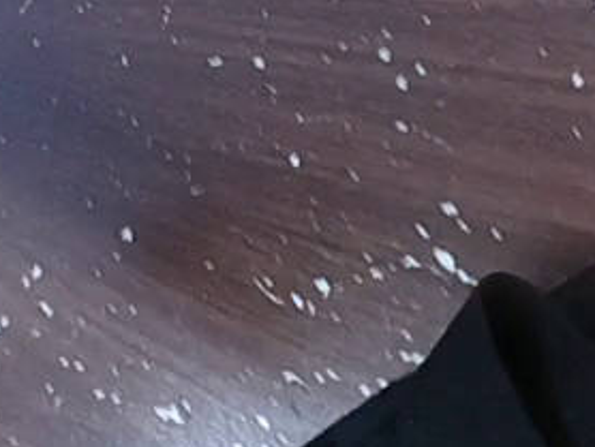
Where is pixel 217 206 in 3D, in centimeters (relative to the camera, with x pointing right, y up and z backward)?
(-2.7, 0.6, -24.9)

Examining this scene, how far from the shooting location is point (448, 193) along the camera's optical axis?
21.2 centimetres

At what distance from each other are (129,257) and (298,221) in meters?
0.070

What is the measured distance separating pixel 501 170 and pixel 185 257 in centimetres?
11.2

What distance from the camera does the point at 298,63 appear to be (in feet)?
0.799

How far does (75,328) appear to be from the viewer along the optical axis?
271 mm

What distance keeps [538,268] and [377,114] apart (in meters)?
0.070

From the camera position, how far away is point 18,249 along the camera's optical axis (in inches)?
11.54

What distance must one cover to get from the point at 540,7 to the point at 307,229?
0.101 m

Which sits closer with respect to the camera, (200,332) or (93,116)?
(200,332)

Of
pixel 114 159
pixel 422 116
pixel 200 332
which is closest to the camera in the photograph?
pixel 422 116

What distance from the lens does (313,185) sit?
0.765ft

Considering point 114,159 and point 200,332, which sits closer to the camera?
point 200,332

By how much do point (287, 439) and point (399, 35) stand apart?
0.134 metres

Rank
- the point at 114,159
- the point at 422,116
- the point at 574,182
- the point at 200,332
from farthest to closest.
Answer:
1. the point at 114,159
2. the point at 200,332
3. the point at 422,116
4. the point at 574,182

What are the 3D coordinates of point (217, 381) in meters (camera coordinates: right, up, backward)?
(-0.028, -0.052, -0.238)

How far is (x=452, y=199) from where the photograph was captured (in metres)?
0.211

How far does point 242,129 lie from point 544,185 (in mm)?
105

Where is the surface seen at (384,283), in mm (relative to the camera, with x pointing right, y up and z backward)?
(26, -18, -217)

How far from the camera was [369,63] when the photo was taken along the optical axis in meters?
0.231

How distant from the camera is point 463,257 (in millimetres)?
207

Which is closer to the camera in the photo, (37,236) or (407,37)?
(407,37)

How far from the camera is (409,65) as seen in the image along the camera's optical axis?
0.736 ft
